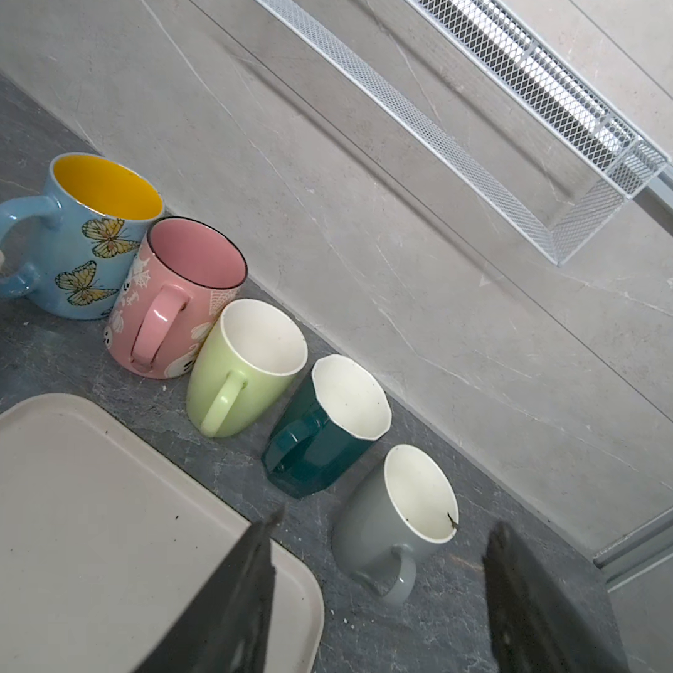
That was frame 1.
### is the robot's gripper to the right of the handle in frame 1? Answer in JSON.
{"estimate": true}

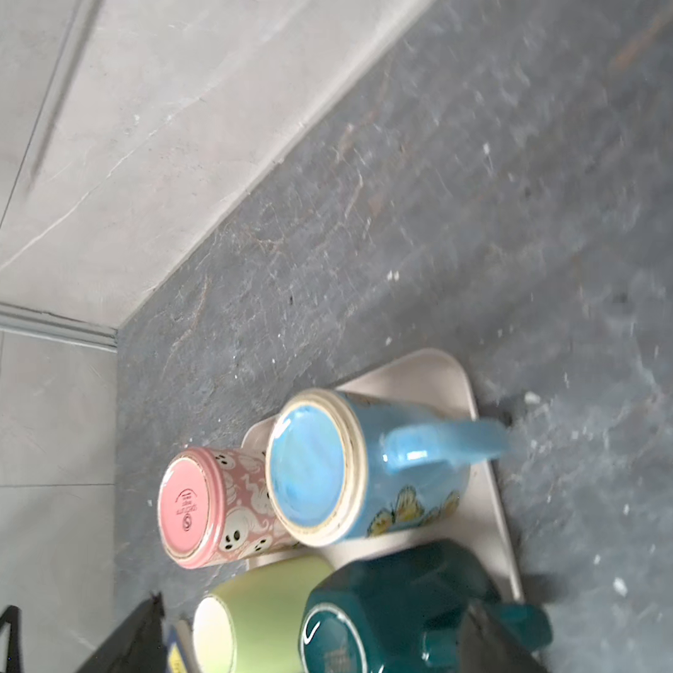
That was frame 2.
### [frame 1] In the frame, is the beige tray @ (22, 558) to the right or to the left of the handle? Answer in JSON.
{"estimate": "left"}

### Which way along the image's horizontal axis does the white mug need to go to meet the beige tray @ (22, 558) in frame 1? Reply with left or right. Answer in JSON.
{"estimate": "left"}

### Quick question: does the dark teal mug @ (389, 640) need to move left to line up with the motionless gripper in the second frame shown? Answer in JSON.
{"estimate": true}

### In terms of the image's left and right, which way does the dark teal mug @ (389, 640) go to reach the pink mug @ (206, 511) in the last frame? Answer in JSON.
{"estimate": "left"}

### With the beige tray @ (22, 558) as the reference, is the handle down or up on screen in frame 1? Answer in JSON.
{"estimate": "up"}

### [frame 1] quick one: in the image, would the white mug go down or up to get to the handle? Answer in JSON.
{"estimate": "up"}

